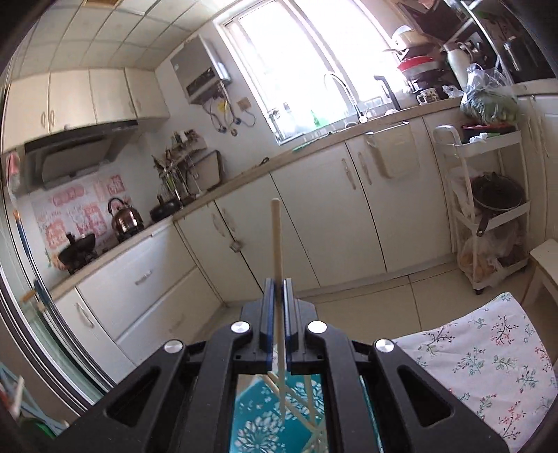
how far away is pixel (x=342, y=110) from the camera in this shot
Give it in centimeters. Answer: 123.2 cm
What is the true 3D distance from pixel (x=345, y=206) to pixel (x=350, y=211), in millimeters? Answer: 33 mm
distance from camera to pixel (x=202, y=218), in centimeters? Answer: 121.4 cm
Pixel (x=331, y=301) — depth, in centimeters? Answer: 110.7 cm
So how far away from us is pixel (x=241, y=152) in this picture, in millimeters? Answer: 1535 mm
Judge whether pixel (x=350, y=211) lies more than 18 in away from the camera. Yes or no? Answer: Yes
